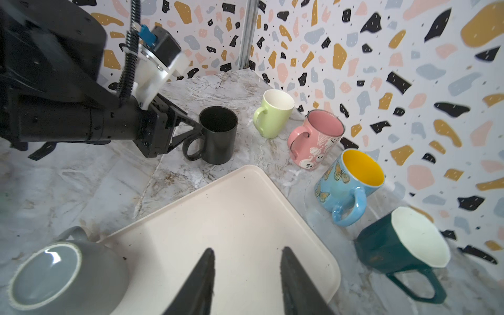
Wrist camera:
Would a student be correct in claiming the camera is closer to the grey mug at 72,278 than to the green mug at 272,115?
Yes.
Should the gripper head left in the camera's view if it wants to get sideways closer to the black mug at 218,118?
Yes.
With a horizontal ruler's zero at the left edge of the photo, which has the smaller reading, the green mug at 272,115 or the grey mug at 72,278?
The grey mug.
In a depth map where nearer surfaces are rendered brighter, which of the grey mug at 72,278 or the black mug at 218,118 would appear brighter?
The grey mug.
Which side of the black mug at 218,118, right or left, should a spoon go if it must sit between the black mug at 218,118 and the grey mug at 72,278 in the picture?
Left.
